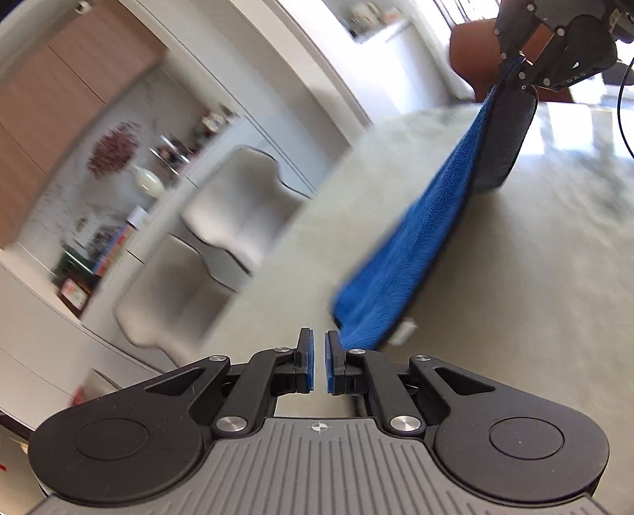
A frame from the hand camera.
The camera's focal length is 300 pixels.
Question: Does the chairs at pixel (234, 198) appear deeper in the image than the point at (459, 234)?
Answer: Yes.

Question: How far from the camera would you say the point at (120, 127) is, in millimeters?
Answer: 1027mm.

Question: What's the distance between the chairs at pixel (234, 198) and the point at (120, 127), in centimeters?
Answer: 68.9cm.

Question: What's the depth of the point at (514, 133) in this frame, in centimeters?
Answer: 21.8cm.

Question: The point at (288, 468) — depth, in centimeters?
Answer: 4.5cm.

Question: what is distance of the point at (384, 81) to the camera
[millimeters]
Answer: 1570mm.

